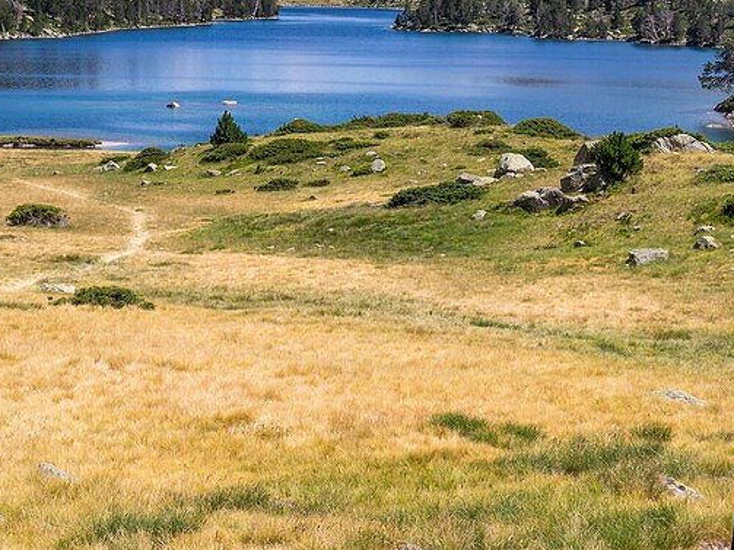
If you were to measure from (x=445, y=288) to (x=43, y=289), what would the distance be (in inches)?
636

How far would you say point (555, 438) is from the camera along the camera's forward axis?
17817 millimetres

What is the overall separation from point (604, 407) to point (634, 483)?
5.64 m

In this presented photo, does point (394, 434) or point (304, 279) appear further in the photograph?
point (304, 279)

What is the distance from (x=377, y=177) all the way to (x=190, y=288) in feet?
105

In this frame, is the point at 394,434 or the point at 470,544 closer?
the point at 470,544

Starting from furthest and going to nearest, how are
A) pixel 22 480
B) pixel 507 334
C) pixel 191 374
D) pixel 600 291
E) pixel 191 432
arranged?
pixel 600 291
pixel 507 334
pixel 191 374
pixel 191 432
pixel 22 480

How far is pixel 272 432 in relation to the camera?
18507 millimetres

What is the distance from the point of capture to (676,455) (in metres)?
16.0

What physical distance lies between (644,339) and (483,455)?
14878 mm

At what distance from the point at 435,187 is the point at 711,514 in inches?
1925

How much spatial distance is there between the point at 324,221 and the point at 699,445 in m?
42.9

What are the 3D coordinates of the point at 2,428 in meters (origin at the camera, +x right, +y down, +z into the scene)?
(-6.50, 2.72, 18.93)

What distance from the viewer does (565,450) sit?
1679 cm

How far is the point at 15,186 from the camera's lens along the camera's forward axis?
81315 mm

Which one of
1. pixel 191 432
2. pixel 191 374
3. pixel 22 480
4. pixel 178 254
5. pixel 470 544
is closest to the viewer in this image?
pixel 470 544

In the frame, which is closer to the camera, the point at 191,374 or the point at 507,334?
the point at 191,374

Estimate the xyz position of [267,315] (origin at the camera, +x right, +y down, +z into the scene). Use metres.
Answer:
(-3.35, 1.38, 34.51)

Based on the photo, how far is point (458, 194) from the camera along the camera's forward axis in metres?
58.9

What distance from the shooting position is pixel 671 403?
66.1 ft

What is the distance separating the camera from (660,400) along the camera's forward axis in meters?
20.4

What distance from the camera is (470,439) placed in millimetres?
17865

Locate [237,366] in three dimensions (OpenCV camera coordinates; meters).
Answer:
(-3.10, 2.22, 24.58)
